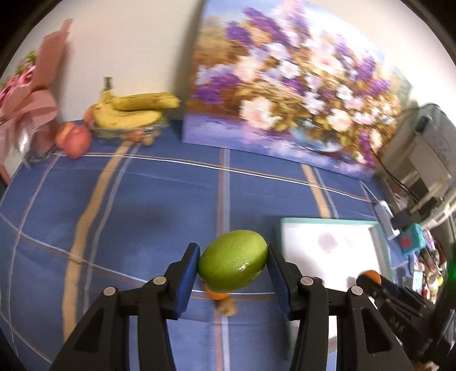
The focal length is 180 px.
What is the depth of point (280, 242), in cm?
25.1
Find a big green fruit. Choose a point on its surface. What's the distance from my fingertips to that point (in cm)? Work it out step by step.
Where the fingertips would meet: pixel (230, 246), depth ≈ 13.1 cm
Big green fruit: pixel (233, 260), depth ≈ 9.6 cm
Ahead = object depth - fingertip depth = 9.6 - 13.1 = -3.5 cm
Right of the fingertips ≈ 0.2 cm
Down from the fingertips ≈ 0.0 cm
Total distance = √(ahead² + right² + down²) = √((-3.5)² + 0.2² + 0.0²) = 3.5 cm
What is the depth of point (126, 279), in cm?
19.0
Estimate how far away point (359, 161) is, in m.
0.406
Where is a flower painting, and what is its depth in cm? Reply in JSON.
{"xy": [287, 81], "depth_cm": 27.8}
